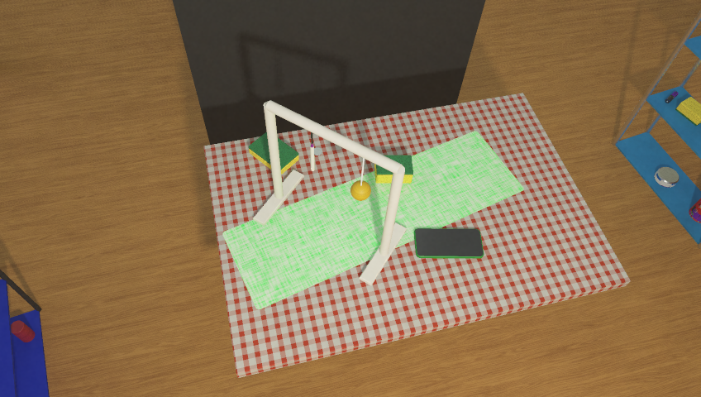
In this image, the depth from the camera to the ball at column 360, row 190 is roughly 1.07 m.
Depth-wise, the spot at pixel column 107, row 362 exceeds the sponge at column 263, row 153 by 0.47 m.
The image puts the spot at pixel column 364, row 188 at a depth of 1.08 m.
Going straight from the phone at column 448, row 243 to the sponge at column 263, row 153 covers 0.48 m.
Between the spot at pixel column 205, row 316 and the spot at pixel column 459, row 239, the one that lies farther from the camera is the spot at pixel column 205, row 316.
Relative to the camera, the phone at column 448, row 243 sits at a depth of 1.25 m.
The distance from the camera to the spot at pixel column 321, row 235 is 1.25 m.
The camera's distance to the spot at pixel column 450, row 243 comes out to 1.25 m.
